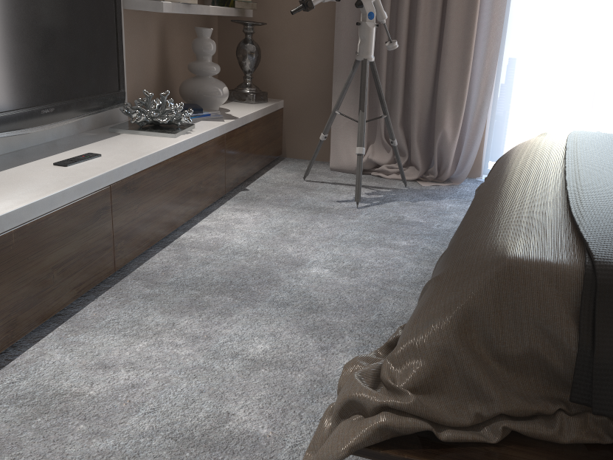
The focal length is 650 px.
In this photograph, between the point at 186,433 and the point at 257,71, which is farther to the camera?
the point at 257,71

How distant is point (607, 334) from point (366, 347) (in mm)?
1010

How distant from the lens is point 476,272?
117 cm

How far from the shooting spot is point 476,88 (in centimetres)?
395

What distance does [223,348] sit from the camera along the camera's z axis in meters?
1.95

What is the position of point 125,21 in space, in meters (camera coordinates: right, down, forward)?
(-0.84, -0.98, 3.23)

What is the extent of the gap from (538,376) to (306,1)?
258 centimetres

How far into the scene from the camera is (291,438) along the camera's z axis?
5.05ft

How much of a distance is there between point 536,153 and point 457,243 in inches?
33.3

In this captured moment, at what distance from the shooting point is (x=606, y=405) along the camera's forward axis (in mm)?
1031

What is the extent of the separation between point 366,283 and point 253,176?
1701mm

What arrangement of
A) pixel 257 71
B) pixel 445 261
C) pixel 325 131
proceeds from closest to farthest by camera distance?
pixel 445 261 → pixel 325 131 → pixel 257 71

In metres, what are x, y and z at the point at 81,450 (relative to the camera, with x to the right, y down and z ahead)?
(-0.49, 0.48, 1.50)

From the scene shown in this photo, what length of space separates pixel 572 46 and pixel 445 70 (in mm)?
815

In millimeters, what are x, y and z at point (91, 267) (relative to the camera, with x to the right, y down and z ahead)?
(-699, 126, 2266)

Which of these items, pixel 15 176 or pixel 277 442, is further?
pixel 15 176

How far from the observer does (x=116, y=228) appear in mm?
2402

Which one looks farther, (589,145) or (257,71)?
(257,71)

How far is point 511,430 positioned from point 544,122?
3300 millimetres

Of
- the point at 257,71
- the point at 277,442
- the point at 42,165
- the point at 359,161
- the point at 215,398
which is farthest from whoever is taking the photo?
the point at 257,71

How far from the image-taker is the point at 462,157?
13.4ft

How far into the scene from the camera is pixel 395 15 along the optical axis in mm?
4009

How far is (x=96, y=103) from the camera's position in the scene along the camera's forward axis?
270 cm
